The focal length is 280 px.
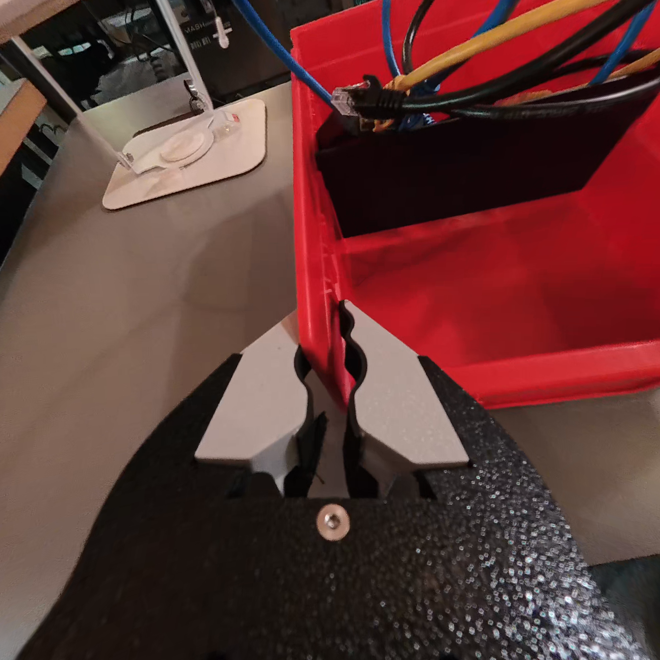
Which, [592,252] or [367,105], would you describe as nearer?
[367,105]

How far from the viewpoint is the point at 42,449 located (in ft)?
0.725

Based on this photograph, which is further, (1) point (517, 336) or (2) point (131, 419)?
(2) point (131, 419)

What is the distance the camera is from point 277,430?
6.9 cm

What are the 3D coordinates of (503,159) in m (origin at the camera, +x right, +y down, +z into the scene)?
(0.108, -0.107, 0.174)

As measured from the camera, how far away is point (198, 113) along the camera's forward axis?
426 millimetres

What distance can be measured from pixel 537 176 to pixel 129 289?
36.3 cm

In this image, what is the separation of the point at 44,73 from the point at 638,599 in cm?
56.7

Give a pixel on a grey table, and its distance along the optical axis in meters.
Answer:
[143, 285], 0.281 meters

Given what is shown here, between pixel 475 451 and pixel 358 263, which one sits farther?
pixel 358 263

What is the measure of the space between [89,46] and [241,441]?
8.668ft

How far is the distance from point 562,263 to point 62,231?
0.541 meters

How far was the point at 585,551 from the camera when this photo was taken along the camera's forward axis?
13.3 cm

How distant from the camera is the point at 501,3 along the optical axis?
0.108m

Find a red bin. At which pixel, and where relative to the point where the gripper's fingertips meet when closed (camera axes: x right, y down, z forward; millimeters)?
(535, 371), offset (85, 34, -36)

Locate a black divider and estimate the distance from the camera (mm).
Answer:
[464,171], 179 mm

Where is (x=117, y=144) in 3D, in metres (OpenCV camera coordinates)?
(-0.335, -0.292, 0.437)

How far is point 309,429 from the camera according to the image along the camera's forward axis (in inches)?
2.85

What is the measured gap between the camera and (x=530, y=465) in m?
0.063

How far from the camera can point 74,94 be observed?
5.402ft
